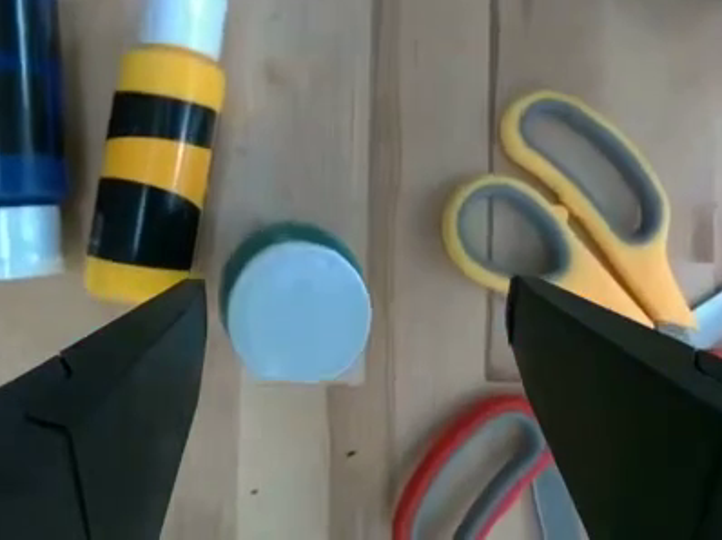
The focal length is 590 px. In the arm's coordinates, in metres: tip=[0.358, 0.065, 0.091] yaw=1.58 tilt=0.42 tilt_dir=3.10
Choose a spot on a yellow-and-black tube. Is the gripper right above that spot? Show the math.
Yellow-and-black tube: at (158, 160)
Where the gripper would land: (369, 311)
Error right in the image ≈ -0.055 m
Error up in the image ≈ 0.038 m
Image right, in the arm's axes = (cos(yaw), sin(yaw)) = (cos(1.58), sin(1.58)) = (-0.009, 1.000)
Image up, in the arm's axes = (-sin(yaw), cos(yaw)) = (-1.000, -0.009)
Move = error right × image right + error up × image up = -0.055 × (-0.009, 1.000) + 0.038 × (-1.000, -0.009) = (-0.038, -0.055) m
Goal = tip + move = (0.358, 0.065) + (-0.038, -0.055) = (0.320, 0.010) m
Length of the move = √((-0.038)² + (-0.055)²) = 0.067 m
Lined up (within 0.02 m)? 0.067 ≥ 0.02, so no
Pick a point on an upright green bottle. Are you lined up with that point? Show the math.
Upright green bottle: at (296, 305)
Where the gripper would land: (369, 311)
Error right in the image ≈ -0.014 m
Error up in the image ≈ 0.001 m
Image right, in the arm's axes = (cos(yaw), sin(yaw)) = (cos(1.58), sin(1.58)) = (-0.009, 1.000)
Image up, in the arm's axes = (-sin(yaw), cos(yaw)) = (-1.000, -0.009)
Move = error right × image right + error up × image up = -0.014 × (-0.009, 1.000) + 0.001 × (-1.000, -0.009) = (-0.001, -0.014) m
Goal = tip + move = (0.358, 0.065) + (-0.001, -0.014) = (0.357, 0.051) m
Length of the move = √((-0.001)² + (-0.014)²) = 0.014 m
Lined up (within 0.02 m)? 0.014 < 0.02, so yes
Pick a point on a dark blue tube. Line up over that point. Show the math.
Dark blue tube: at (4, 104)
Where the gripper would land: (369, 311)
Error right in the image ≈ -0.100 m
Error up in the image ≈ 0.054 m
Image right, in the arm's axes = (cos(yaw), sin(yaw)) = (cos(1.58), sin(1.58)) = (-0.009, 1.000)
Image up, in the arm's axes = (-sin(yaw), cos(yaw)) = (-1.000, -0.009)
Move = error right × image right + error up × image up = -0.100 × (-0.009, 1.000) + 0.054 × (-1.000, -0.009) = (-0.053, -0.100) m
Goal = tip + move = (0.358, 0.065) + (-0.053, -0.100) = (0.305, -0.035) m
Length of the move = √((-0.053)² + (-0.100)²) = 0.113 m
Lined up before moving (within 0.02 m)? 0.113 ≥ 0.02, so no
